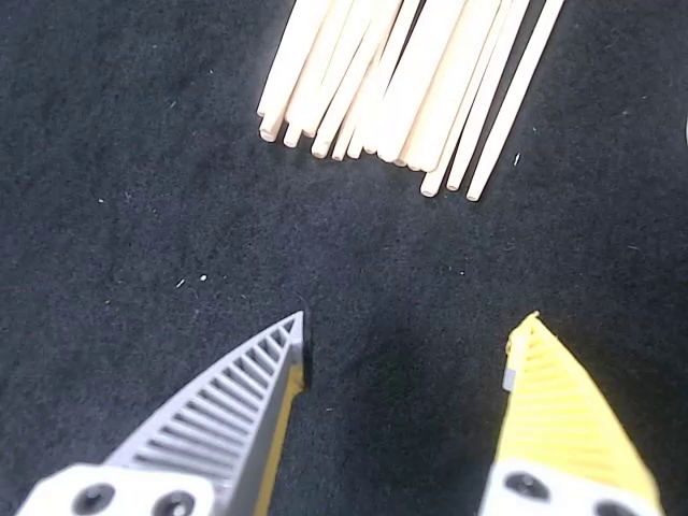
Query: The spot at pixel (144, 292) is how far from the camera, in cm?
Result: Approximately 16.4 centimeters.
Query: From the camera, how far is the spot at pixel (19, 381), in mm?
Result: Approximately 160 millimeters.
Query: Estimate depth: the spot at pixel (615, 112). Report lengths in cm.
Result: Approximately 16.3 centimeters.
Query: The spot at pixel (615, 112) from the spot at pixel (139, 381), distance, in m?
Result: Approximately 0.178 meters.
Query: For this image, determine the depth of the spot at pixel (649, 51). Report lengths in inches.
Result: Approximately 6.6 inches.
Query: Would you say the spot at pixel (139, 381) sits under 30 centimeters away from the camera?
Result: Yes.
